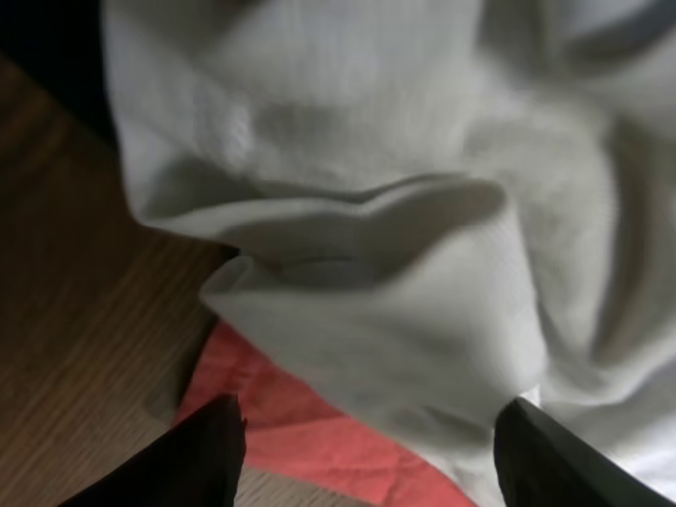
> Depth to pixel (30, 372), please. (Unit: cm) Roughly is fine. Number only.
12
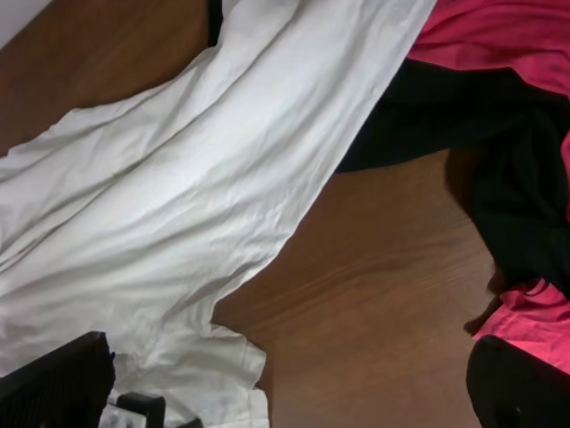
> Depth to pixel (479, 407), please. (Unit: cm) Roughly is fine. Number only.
9
